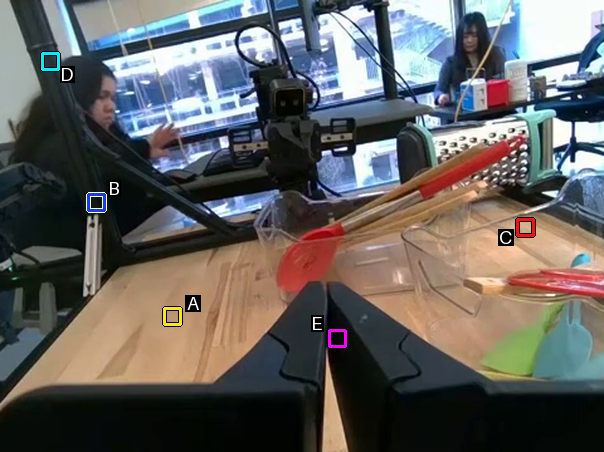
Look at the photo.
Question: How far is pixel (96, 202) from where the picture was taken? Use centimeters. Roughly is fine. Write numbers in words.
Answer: Seventy-two centimetres

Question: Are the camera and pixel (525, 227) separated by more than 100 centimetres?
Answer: No

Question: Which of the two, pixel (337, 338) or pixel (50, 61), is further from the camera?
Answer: Pixel (50, 61)

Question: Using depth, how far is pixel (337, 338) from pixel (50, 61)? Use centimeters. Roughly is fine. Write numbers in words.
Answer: Seventy-five centimetres

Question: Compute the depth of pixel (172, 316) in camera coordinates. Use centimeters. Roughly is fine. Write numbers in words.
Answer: Fifty-two centimetres

